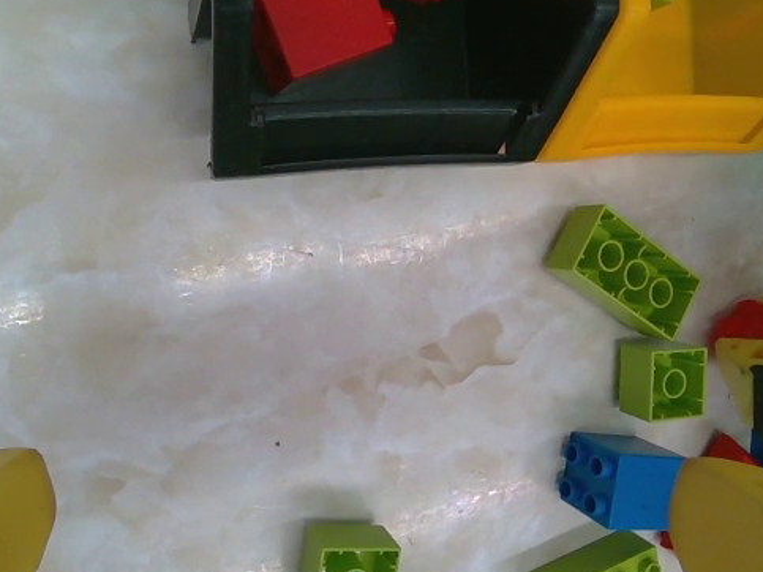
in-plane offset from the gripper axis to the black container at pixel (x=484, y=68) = 48 mm to the right; 32 mm up.
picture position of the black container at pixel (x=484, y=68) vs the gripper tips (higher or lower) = Higher.
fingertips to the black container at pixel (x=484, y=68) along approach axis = 183 mm.
